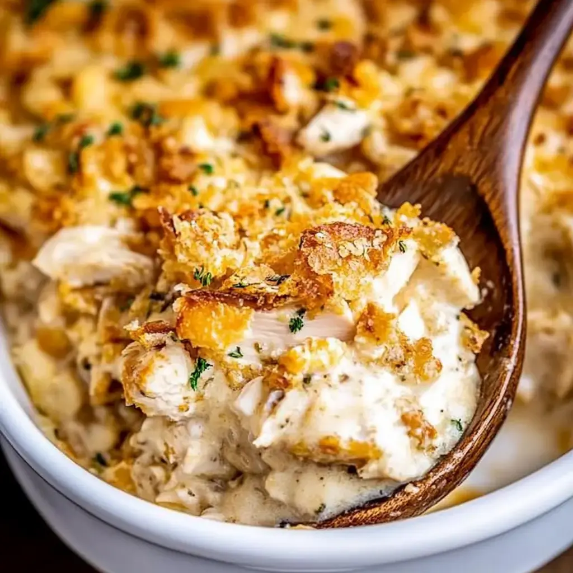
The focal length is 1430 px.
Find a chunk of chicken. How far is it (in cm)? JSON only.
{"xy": [254, 323], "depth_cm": 25.4}
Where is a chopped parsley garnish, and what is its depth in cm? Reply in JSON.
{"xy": [126, 195], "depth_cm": 30.6}
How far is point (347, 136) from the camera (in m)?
0.310
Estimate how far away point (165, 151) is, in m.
0.308
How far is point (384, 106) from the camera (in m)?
0.319
